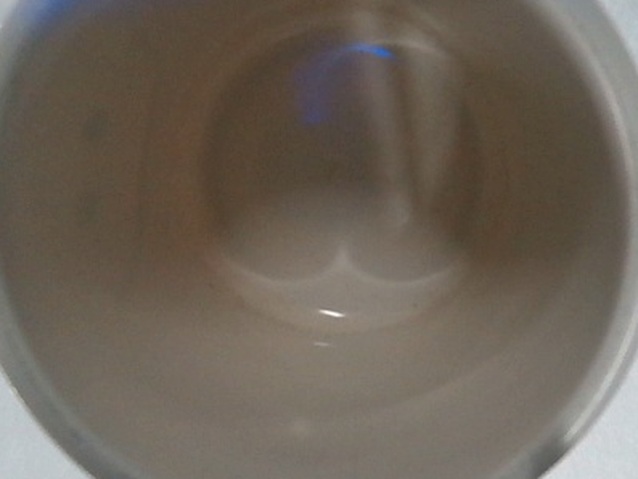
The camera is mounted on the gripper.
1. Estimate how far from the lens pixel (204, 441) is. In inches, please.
3.9 in
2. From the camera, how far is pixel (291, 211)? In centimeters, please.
16.4 cm
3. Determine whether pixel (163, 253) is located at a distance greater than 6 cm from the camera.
Yes
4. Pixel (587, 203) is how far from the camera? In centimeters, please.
13.2 cm
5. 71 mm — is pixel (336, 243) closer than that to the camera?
No
